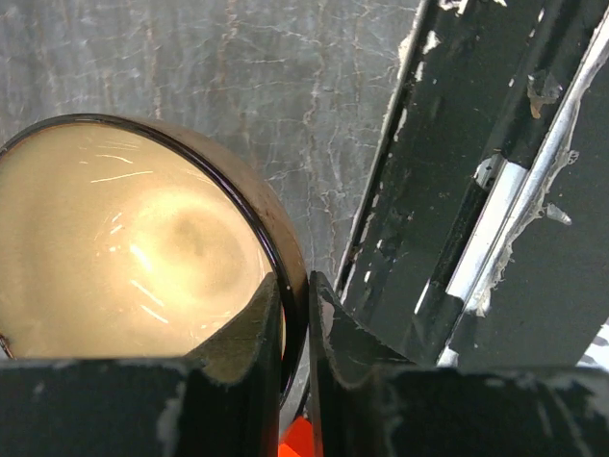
Comparing pixel [328, 203] and pixel [481, 159], the smaller distance from the camera belongs to pixel [481, 159].
Judging by eye, pixel [376, 289] is 8.7 inches from the camera.
The distance from the camera to pixel [529, 279] is 7.3 inches.
Pixel [19, 275] sits 6.5 inches from the camera.
